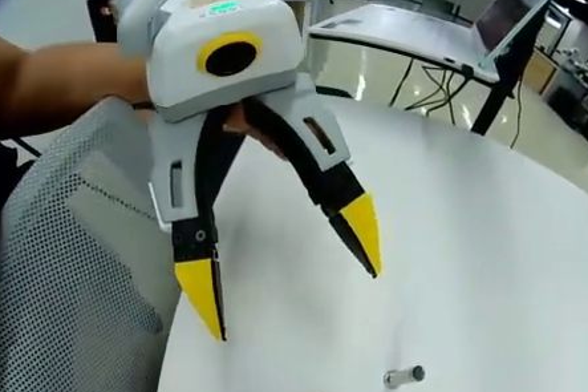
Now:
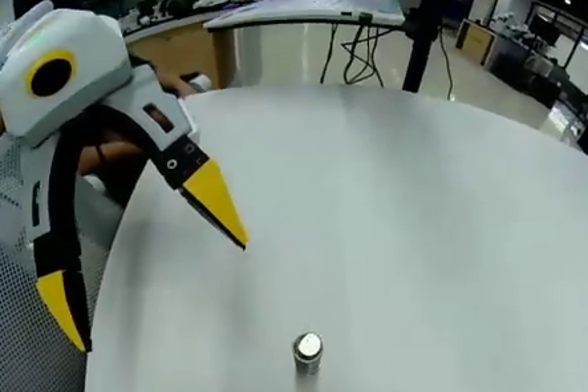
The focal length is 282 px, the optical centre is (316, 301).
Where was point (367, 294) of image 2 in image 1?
[424, 328]
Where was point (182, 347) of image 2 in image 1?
[272, 344]
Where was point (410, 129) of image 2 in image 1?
[479, 178]
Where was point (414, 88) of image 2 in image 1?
[482, 131]
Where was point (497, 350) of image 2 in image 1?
[507, 389]
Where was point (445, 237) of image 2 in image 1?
[489, 290]
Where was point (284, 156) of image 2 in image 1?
[372, 184]
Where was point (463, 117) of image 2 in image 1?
[524, 171]
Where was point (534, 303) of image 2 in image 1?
[544, 358]
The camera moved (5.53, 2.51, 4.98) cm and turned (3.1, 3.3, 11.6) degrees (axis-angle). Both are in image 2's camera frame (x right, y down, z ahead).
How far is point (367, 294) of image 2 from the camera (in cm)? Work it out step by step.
Same point in image 1: (424, 328)
Lens distortion: too large to triangulate
Estimated depth ≈ 21.2 cm
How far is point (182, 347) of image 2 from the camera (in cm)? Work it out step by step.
Same point in image 1: (272, 344)
Lens distortion: too large to triangulate
Estimated depth ≈ 18.9 cm
